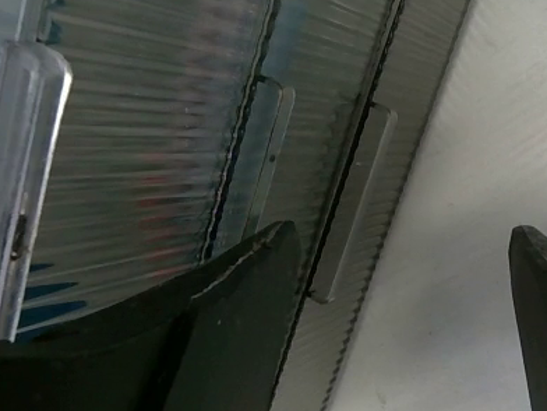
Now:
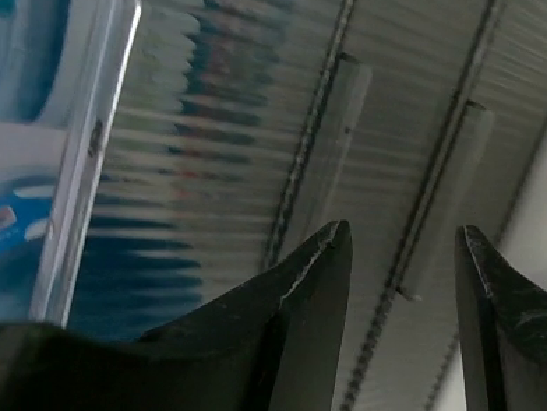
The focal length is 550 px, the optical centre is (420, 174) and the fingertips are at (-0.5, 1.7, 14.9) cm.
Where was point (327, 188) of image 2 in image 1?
[249, 207]
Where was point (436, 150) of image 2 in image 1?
[341, 154]
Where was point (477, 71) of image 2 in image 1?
[376, 73]
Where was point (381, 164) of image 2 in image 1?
[296, 174]
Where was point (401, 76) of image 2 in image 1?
[312, 85]
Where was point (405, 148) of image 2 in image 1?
[316, 156]
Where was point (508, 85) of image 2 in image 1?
[401, 81]
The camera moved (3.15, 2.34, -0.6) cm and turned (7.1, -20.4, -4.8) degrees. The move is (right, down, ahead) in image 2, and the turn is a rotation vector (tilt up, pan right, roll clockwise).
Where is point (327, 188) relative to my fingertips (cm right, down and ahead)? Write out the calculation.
Match in image 1: (249, 207)
Lens distortion: small
Corrected for the turn = (249, 207) rotated by (-7.1, 20.4, 4.8) degrees = (444, 268)
Shift in x = 444 - 327 = 117 px
Pixels from centre = 444 - 420 = 24 px
Depth = (focal length · move right - pixels from centre · move ahead) / shift = (550 · 3.15 - 24 · (-0.6)) / 117 = (1732.5 - (-14.4)) / 117 = 1746.9 / 117 = 14.9 cm
Right of the camera = (x - centre x) · depth / focal length = (327 - 420) · 14.9 / 550 = -2.5 cm
Down from the camera = (y - centre y) · depth / focal length = (188 - 174) · 14.9 / 550 = 0.4 cm
Offset = (right, down, depth) - fingertips = (-2.5, 0.4, 14.9) - (-0.5, 1.7, 14.9) = (-2.0, -1.3, 0.0) cm
Between the fingers? maybe
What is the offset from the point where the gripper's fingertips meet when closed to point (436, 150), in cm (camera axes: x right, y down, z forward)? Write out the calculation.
Match in image 1: (341, 154)
Lens distortion: small
Corrected for the turn = (341, 154) rotated by (-7.1, 20.4, 4.8) degrees = (538, 225)
Shift in x = 538 - 436 = 102 px
Pixels from centre = 538 - 420 = 118 px
Depth = (focal length · move right - pixels from centre · move ahead) / shift = (550 · 3.15 - 118 · (-0.6)) / 102 = (1732.5 - (-70.8)) / 102 = 1803.3 / 102 = 17.7 cm
Right of the camera = (x - centre x) · depth / focal length = (436 - 420) · 17.7 / 550 = 0.5 cm
Down from the camera = (y - centre y) · depth / focal length = (150 - 174) · 17.7 / 550 = -0.8 cm
Offset = (right, down, depth) - fingertips = (0.5, -0.8, 17.7) - (-0.5, 1.7, 14.9) = (1.0, -2.5, 2.8) cm
Between the fingers? no
